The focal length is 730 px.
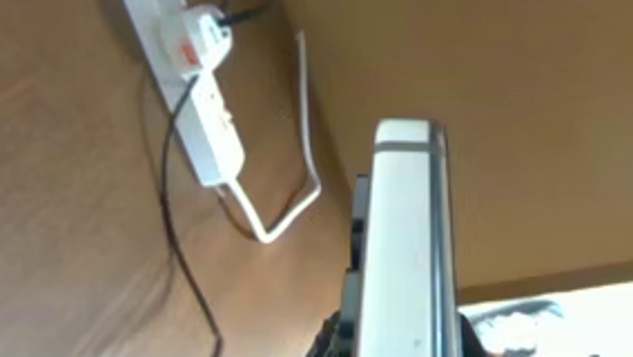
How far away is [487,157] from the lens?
100.1 cm

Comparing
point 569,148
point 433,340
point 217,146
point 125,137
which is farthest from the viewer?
point 569,148

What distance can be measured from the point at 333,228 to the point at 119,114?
0.459m

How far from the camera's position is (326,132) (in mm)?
1034

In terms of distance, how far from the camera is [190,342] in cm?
58.2

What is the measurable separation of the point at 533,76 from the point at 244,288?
488 millimetres

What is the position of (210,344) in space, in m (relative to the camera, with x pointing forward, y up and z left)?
(0.606, -0.129, 0.081)

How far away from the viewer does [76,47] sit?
519 millimetres

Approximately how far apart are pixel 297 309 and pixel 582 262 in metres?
0.468

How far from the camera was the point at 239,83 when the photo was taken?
2.548 feet

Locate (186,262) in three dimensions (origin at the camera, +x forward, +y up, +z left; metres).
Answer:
(0.599, -0.064, 0.100)

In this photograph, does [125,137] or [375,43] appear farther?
[375,43]

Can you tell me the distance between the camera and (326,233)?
3.087 feet

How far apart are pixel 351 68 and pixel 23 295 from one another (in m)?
0.644

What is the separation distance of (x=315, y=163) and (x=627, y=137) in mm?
420

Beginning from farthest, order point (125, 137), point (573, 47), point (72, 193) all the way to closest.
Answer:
point (573, 47) → point (125, 137) → point (72, 193)

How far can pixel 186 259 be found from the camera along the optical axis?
0.600 m

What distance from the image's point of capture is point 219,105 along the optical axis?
2.149 feet

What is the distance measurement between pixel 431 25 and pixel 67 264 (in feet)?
2.017

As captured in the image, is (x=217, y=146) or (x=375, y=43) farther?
(x=375, y=43)

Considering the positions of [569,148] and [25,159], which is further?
[569,148]

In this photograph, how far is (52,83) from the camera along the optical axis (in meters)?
0.488

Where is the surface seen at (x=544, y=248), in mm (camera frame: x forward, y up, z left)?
(1039, -103, -333)
